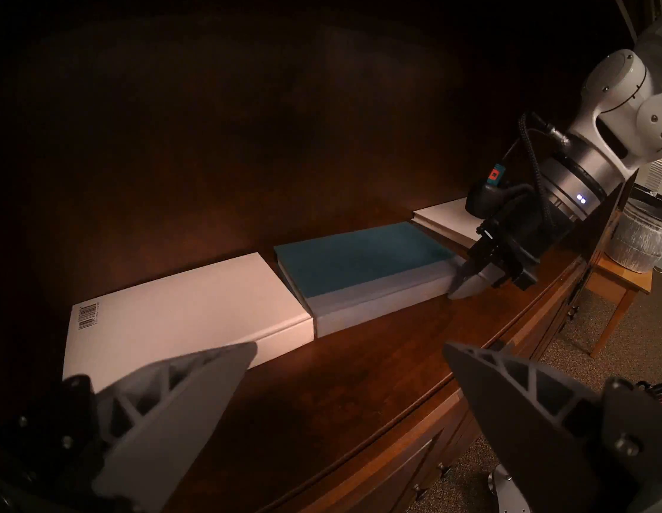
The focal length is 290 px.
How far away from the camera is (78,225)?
0.892ft

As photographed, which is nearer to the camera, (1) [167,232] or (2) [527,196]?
(2) [527,196]

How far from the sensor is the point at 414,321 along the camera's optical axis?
33.6 centimetres

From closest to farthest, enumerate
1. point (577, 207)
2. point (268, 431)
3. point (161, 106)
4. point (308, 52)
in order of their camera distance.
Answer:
point (268, 431)
point (577, 207)
point (161, 106)
point (308, 52)

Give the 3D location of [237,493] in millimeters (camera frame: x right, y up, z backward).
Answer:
(-69, -169, -180)

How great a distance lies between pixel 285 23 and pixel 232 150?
0.156 m

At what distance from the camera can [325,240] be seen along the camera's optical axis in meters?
0.441

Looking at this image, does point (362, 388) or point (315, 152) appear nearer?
point (362, 388)

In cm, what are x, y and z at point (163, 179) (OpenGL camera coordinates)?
(-18.4, 8.5, -30.6)

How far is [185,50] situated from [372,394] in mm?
380

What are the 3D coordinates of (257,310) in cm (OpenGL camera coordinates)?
(-7.7, -5.6, -29.9)

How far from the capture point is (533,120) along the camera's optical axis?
0.247 metres

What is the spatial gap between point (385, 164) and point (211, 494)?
0.482m

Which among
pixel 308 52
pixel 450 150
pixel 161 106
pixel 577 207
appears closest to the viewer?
pixel 577 207

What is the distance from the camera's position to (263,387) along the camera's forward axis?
10.14 inches

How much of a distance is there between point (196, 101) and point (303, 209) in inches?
7.74

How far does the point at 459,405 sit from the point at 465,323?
0.100m

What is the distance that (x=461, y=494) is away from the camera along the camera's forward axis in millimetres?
742

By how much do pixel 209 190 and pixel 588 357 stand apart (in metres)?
1.757

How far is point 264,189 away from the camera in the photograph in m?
0.381

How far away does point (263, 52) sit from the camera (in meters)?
0.302

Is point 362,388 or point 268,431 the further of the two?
point 362,388

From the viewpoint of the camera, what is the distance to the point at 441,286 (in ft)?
1.212
